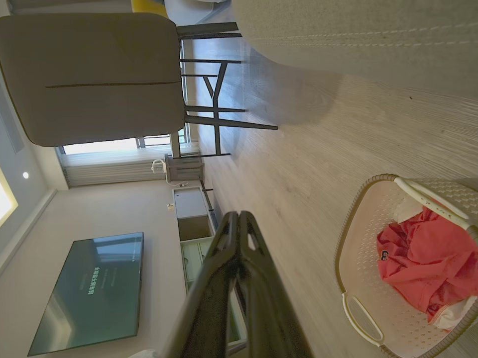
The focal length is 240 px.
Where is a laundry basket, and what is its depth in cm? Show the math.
Position in the image: (393, 326)
Opposite edges: (364, 337), (472, 190)
Apparent size = √((472 − 364)² + (337 − 190)²) = 182 px
Physical size ≈ 30.9 cm
Depth = focal length × physical size / apparent size = 240 × 30.9 / 182 = 40.7 cm
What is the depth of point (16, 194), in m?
2.806
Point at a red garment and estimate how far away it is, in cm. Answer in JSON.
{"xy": [433, 269], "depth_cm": 37.8}
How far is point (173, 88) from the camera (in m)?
0.921
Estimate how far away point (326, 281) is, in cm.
82.8
